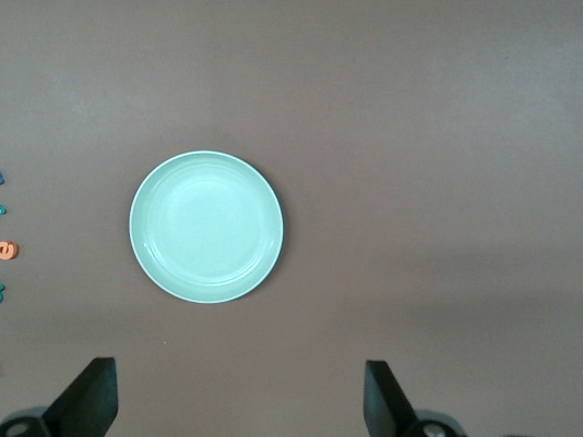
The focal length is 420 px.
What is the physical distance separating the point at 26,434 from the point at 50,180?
0.53 m

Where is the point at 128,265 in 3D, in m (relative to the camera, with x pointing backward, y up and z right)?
(-0.571, -0.065, -0.225)

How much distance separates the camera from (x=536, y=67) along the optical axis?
54.2 cm

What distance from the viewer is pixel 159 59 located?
0.54 metres

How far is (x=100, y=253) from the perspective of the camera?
569 millimetres

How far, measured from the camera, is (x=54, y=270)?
1.876 ft

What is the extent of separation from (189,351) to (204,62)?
39.3 cm

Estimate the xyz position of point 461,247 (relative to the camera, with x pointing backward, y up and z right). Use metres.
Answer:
(-0.572, -0.039, 0.226)

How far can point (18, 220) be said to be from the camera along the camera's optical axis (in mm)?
561

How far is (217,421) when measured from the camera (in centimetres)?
60.2

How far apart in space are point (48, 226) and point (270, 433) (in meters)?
0.43

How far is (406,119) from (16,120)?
20.25 inches

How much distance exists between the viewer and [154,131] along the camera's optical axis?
1.795 ft

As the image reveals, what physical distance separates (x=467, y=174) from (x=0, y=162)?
0.62 m

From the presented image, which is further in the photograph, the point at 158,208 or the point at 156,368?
the point at 156,368

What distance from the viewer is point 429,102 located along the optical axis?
1.792ft

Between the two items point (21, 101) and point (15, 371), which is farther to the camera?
point (15, 371)

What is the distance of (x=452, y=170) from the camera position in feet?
1.83

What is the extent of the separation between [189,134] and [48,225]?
0.765ft

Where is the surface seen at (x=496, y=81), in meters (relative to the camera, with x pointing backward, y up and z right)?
(-0.544, 0.175, 0.259)

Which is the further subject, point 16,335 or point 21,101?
point 16,335
